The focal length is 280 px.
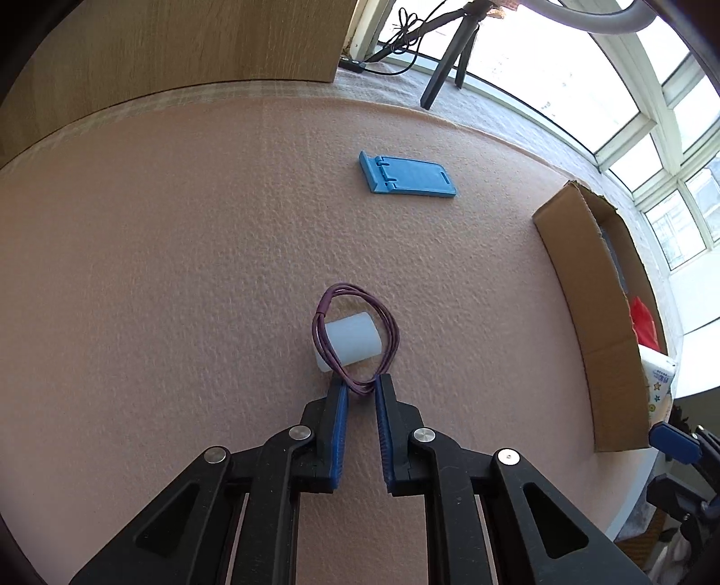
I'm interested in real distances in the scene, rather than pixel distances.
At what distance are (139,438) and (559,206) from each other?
1.131 feet

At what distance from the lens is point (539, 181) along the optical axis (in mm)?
288

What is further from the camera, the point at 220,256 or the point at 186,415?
the point at 220,256

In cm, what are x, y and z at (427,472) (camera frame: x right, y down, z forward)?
(1.8, 4.6, 6.5)

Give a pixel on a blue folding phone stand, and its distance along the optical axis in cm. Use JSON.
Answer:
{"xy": [407, 178], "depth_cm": 18.5}

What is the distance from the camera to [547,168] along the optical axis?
1.069 ft

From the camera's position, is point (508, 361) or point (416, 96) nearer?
point (508, 361)

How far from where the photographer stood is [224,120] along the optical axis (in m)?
0.164

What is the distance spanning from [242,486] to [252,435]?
4.7 centimetres

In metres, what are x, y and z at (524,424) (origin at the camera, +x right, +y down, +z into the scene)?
(0.108, 0.077, 0.148)

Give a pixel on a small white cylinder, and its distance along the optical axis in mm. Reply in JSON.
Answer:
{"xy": [348, 339], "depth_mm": 127}

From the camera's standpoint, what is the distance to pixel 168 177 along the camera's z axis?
13.3 centimetres

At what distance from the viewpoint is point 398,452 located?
7.3cm

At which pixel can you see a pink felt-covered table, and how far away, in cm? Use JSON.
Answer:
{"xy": [179, 269], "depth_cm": 11.9}

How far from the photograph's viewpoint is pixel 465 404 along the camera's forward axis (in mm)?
141

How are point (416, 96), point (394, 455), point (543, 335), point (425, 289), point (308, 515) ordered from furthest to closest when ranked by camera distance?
point (416, 96), point (543, 335), point (425, 289), point (308, 515), point (394, 455)

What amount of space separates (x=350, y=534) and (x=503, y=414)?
112mm

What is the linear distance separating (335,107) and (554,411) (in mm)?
312

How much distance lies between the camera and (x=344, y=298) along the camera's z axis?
141mm

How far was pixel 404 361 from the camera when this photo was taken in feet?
0.455
